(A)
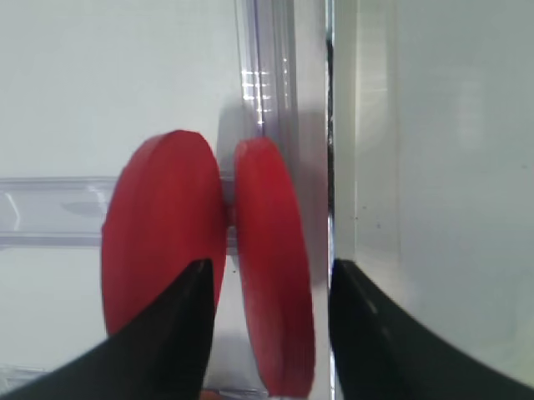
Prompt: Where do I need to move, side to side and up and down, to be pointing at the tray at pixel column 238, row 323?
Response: Move 15 mm left and 67 mm down.

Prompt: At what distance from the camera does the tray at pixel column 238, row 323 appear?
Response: Roughly 200 mm.

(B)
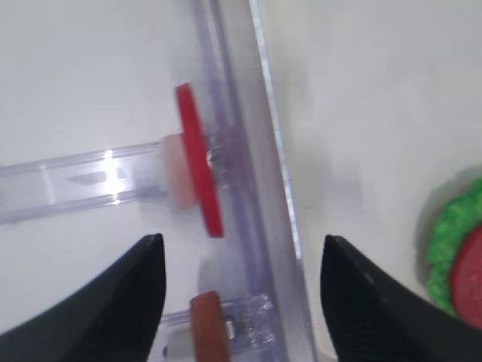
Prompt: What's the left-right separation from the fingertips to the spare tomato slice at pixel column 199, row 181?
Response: 19 mm left, roughly.

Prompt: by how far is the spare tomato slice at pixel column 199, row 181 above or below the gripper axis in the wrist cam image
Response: Roughly 6 mm up.

